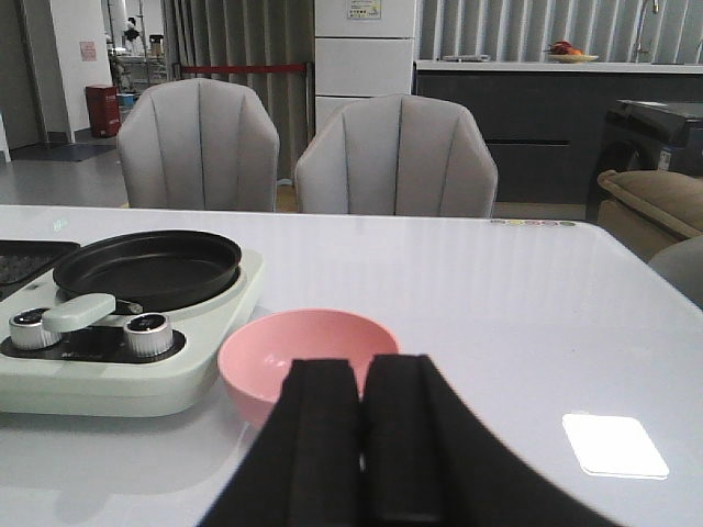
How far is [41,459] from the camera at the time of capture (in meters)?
0.376

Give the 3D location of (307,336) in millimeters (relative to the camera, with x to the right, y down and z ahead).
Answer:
(-35, 72, 451)

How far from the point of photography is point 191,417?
418 mm

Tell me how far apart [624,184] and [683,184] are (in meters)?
0.162

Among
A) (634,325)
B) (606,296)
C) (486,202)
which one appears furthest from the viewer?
(486,202)

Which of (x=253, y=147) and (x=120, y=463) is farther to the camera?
(x=253, y=147)

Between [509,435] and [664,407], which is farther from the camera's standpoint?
[664,407]

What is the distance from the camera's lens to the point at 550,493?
70mm

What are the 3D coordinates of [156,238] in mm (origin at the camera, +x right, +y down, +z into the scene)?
(-206, -13, 582)

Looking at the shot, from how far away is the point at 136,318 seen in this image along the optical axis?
401 mm

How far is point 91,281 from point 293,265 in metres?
0.261

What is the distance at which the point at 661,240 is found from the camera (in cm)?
135.5

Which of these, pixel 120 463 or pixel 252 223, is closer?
pixel 120 463

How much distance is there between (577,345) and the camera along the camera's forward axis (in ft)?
1.740

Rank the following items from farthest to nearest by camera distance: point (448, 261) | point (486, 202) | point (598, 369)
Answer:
point (486, 202), point (448, 261), point (598, 369)

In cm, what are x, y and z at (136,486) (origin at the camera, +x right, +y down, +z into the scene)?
(-13.8, 15.4, 35.6)

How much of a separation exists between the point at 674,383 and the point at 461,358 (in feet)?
0.590

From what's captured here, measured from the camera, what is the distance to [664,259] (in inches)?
31.77

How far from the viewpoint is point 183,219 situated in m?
0.894

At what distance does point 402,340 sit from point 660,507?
9.79 inches

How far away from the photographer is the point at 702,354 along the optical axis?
508mm

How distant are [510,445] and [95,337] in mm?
316

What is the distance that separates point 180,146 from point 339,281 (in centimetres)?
129.8
